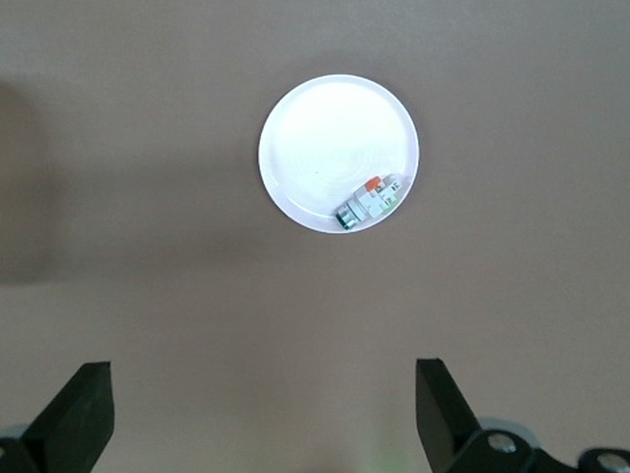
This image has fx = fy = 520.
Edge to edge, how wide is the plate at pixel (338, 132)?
Approx. 186 mm.
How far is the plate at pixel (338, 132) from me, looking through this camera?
Approx. 605 mm.
